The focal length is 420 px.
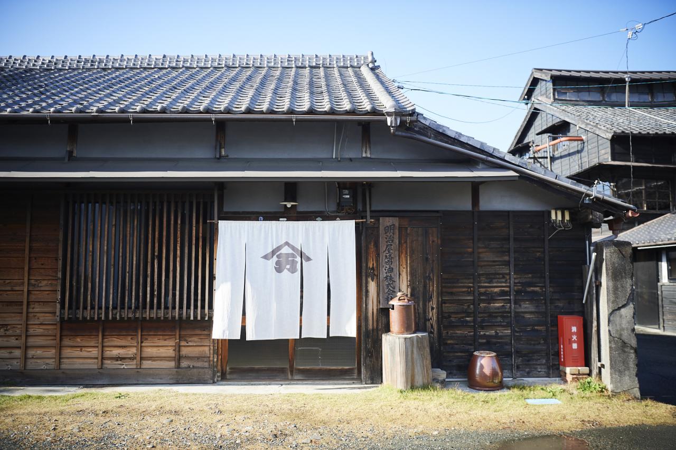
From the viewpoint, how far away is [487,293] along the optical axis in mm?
7297

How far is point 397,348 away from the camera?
6.39 m

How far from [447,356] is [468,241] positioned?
6.59ft

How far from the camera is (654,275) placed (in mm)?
15484

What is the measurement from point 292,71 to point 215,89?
2.64 m

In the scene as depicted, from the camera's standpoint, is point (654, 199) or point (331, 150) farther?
point (654, 199)

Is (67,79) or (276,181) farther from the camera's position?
(67,79)

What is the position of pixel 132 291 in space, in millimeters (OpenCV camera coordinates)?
(-3365, 1091, 6895)

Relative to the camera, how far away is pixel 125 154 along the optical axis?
7328 millimetres

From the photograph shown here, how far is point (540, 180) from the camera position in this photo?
6980 millimetres

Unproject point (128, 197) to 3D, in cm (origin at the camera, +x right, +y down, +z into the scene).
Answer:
(-351, -47, 702)

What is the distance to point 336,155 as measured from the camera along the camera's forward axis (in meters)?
7.36

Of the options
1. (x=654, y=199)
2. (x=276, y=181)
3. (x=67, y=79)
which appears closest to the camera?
(x=276, y=181)

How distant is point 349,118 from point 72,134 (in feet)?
15.7

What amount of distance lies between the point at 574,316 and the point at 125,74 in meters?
10.9

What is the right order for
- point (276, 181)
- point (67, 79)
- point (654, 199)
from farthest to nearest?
point (654, 199), point (67, 79), point (276, 181)

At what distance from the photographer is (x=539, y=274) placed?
7.38 metres

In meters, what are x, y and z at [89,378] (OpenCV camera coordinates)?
(-4.08, 2.52, 6.89)

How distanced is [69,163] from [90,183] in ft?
1.47

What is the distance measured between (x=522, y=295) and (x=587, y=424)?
238 centimetres

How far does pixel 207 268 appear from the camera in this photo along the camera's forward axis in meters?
6.96

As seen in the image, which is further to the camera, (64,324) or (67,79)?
(67,79)

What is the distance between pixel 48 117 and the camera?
6.66m
